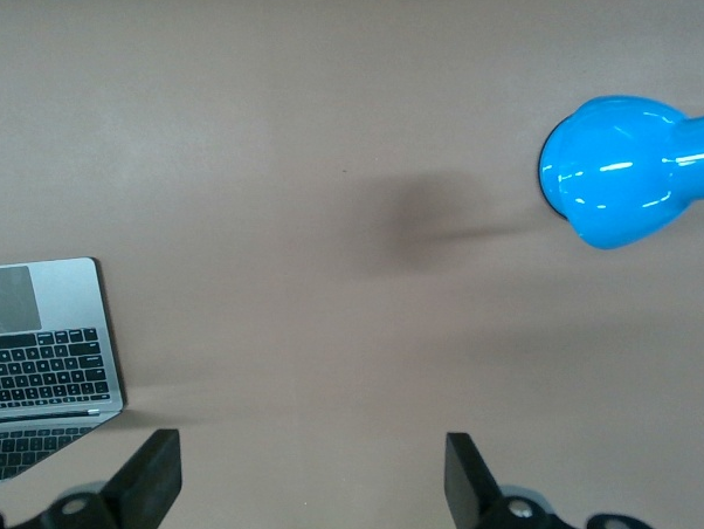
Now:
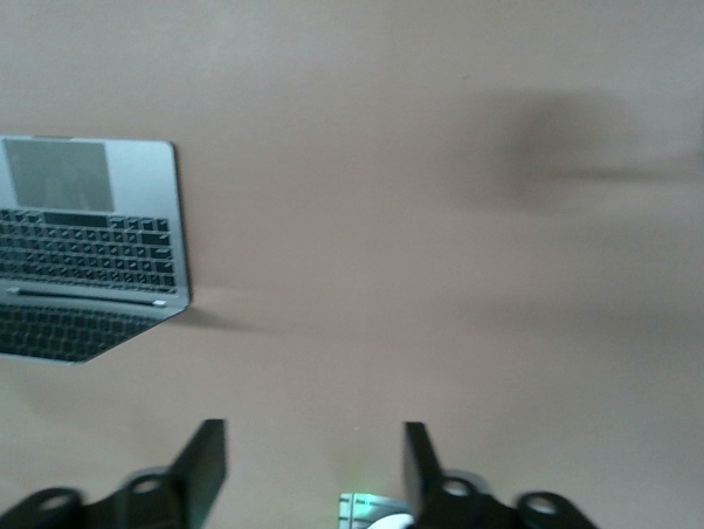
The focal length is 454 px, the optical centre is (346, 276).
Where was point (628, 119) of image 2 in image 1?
[479, 189]
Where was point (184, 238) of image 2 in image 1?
[113, 343]
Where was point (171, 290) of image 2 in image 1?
[104, 396]
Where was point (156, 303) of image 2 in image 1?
[89, 412]
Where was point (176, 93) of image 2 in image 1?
[94, 213]
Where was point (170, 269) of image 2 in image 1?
[101, 376]
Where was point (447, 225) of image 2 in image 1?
[352, 295]
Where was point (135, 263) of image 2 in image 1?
[65, 376]
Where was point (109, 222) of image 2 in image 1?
[36, 340]
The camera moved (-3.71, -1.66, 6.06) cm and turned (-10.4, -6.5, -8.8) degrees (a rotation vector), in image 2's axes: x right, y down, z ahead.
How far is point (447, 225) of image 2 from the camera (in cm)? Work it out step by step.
Match in image 1: (352, 295)
Lens distortion: small
Corrected for the turn = (352, 295) rotated by (10.4, 6.5, 8.8) degrees = (407, 217)
Parallax in x = 407 - 447 = -40 px
Pixels from centre = 407 - 346 = 61 px
Depth = (focal length * move right - pixels from centre * move ahead) / parallax = (454 * (-3.71) - 61 * 6.06) / (-40) = (-1684.34 - 369.66) / (-40) = -2054 / (-40) = 51.4 cm
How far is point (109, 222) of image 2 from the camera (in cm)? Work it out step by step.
Match in image 1: (36, 340)
Lens distortion: small
Corrected for the turn = (36, 340) rotated by (10.4, 6.5, 8.8) degrees = (107, 215)
Parallax in y = 215 - 222 = -7 px, too small to triangulate
Depth ~ 56.9 cm
